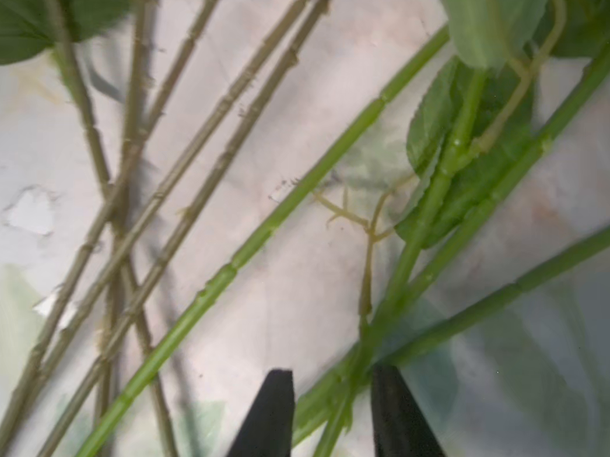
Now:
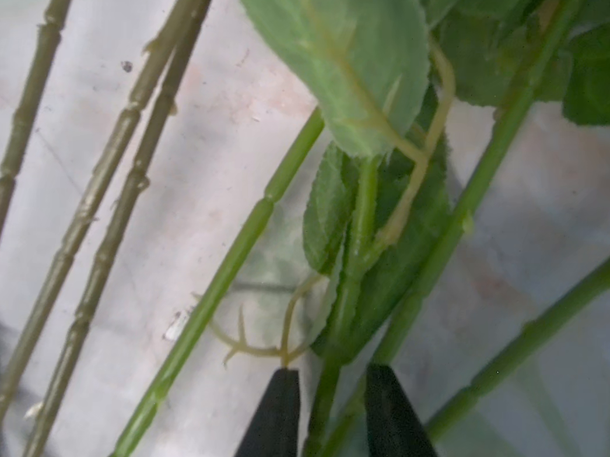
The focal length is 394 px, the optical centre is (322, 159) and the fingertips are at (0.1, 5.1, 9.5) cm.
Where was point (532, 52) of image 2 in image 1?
out of view
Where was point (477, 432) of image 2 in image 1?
[511, 327]
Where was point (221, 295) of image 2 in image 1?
[326, 170]
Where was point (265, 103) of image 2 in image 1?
[383, 33]
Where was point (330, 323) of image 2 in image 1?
[419, 208]
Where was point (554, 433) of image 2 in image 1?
[577, 342]
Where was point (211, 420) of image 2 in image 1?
[295, 269]
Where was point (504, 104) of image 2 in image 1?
[595, 57]
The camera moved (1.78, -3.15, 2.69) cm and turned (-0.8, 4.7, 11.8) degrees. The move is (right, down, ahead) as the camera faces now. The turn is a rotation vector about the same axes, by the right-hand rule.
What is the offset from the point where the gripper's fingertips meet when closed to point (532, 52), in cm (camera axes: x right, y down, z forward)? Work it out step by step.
In image 1: out of view, so can't triangulate
Depth ≈ 9.6 cm
Right of the camera ≈ 5.1 cm
Down from the camera ≈ -2.4 cm
Offset = (right, down, depth) - fingertips = (5.1, -2.4, 9.6) - (0.1, 5.1, 9.5) = (5.0, -7.5, 0.1) cm
If I closed now, would that point be between the fingertips? no
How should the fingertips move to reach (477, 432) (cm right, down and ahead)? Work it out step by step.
In image 1: (511, 327)
Lens distortion: small
Without the rotation = (511, 327) rotated by (0.8, -4.7, -11.8) degrees = (500, 277)
Parallax in y = 277 - 432 = -155 px
Pixels from centre = 277 - 159 = 118 px
Depth = (focal length × move down - pixels from centre × move ahead) / parallax = (394 × (-3.15) - 118 × 2.69) / (-155) = (-1241.1 - 317.42) / (-155) = -1558.52 / (-155) = 10.1 cm
Right of the camera ≈ 4.0 cm
Down from the camera ≈ 6.5 cm
Offset = (right, down, depth) - fingertips = (4.0, 6.5, 10.1) - (0.1, 5.1, 9.5) = (3.9, 1.4, 0.6) cm
If I closed now, would that point be between the fingertips? maybe
